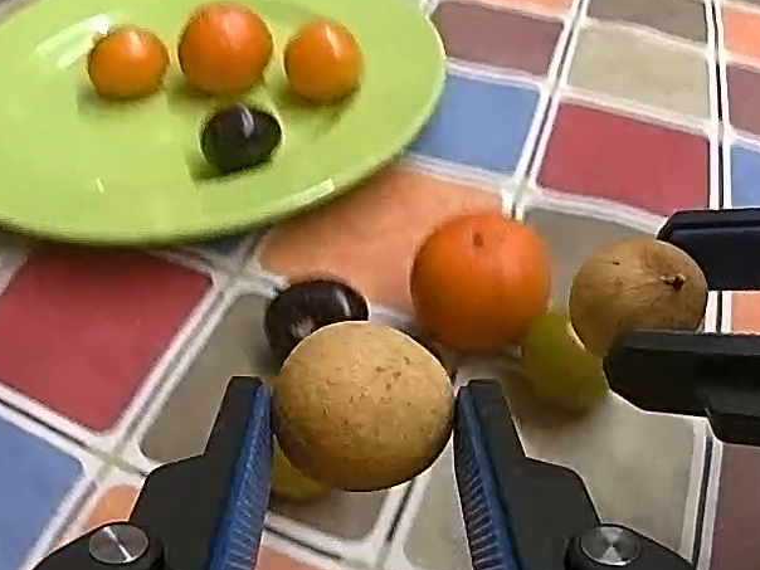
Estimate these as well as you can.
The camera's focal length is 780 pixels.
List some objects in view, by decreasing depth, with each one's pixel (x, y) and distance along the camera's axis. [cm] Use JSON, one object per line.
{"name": "dark purple fruit", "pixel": [237, 137], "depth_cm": 26.2}
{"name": "dark purple fruit", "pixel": [303, 307], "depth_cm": 20.7}

